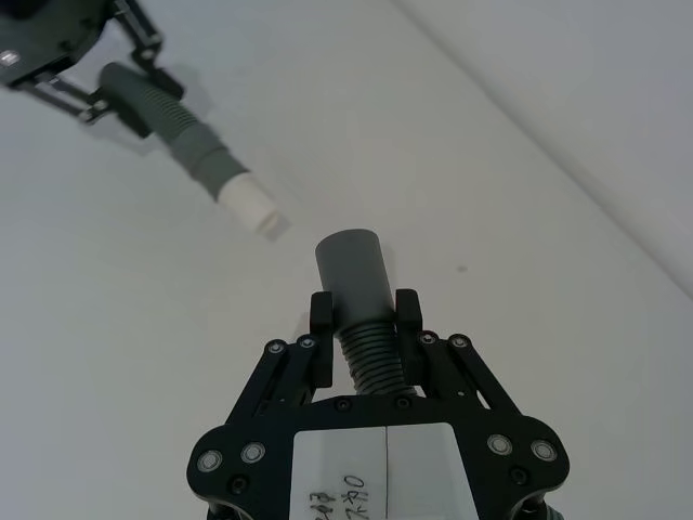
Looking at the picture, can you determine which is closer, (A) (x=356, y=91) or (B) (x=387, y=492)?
(B) (x=387, y=492)

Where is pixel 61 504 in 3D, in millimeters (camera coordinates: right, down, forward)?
(-129, 110, 189)

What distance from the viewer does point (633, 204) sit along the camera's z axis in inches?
12.39

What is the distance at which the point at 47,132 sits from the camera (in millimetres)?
290

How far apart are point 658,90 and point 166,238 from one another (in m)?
0.33

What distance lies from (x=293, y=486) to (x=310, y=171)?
232mm

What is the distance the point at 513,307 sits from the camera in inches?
10.21

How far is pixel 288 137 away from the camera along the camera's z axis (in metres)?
0.31

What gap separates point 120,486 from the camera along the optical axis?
0.19m

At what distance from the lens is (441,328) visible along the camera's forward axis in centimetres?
24.8

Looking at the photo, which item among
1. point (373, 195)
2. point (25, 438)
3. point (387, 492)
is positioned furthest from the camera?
point (373, 195)

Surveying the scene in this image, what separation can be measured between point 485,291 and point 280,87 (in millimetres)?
221

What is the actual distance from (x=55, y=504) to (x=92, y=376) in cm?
5.7

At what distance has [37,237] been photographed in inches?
9.90

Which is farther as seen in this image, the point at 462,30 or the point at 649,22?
the point at 462,30

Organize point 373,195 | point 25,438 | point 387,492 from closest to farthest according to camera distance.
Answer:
point 387,492 → point 25,438 → point 373,195

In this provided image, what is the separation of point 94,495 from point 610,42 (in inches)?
15.86

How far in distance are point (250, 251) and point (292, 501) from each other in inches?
7.27

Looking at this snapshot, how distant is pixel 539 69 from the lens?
341mm

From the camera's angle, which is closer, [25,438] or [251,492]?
[251,492]

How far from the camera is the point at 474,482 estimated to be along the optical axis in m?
0.10

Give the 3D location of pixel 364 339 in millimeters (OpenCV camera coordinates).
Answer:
(6, 30, 159)

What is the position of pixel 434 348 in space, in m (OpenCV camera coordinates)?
(0.029, 0.030, 0.146)
